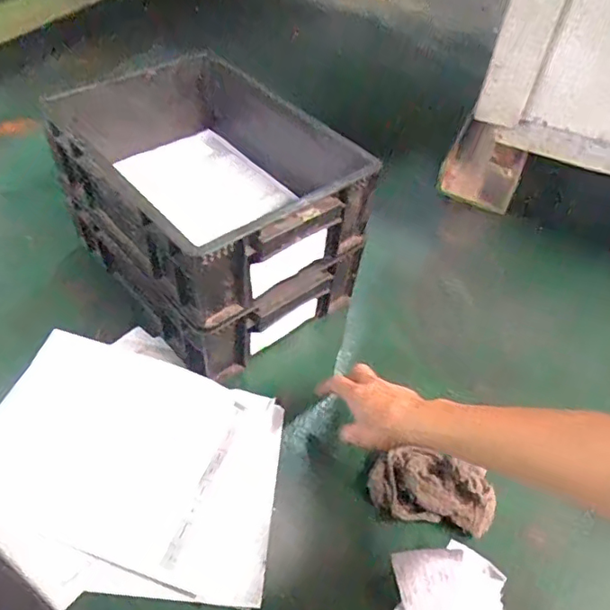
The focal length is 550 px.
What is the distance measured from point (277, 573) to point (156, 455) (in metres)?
0.18

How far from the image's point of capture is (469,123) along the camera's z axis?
0.74 m

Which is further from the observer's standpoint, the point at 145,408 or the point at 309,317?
the point at 309,317

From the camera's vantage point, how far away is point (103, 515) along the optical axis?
54.8 cm

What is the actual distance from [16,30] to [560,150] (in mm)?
831

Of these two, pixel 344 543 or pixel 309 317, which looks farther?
pixel 309 317

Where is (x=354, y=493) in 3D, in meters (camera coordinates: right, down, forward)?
(0.052, 0.197, 0.576)

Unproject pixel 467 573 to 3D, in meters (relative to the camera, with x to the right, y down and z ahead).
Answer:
(0.147, 0.244, 0.500)

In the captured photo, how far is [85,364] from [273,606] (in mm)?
337

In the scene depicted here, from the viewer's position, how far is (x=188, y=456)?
593 mm

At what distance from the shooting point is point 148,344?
26.88 inches

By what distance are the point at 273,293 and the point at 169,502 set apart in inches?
9.48

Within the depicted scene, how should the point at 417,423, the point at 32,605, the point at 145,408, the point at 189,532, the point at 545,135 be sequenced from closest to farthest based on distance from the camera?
the point at 32,605, the point at 417,423, the point at 189,532, the point at 145,408, the point at 545,135

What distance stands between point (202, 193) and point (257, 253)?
0.28m

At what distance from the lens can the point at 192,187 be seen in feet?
2.58

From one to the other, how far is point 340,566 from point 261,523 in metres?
0.09

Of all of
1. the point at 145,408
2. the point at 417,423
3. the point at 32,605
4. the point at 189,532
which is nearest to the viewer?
the point at 32,605

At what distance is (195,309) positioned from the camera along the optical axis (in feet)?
1.84

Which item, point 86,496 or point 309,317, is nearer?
point 86,496

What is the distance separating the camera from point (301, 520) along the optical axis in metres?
0.56

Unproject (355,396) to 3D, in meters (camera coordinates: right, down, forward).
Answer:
(0.050, 0.090, 0.541)

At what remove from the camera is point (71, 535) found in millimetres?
531

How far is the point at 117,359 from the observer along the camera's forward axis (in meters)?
0.65
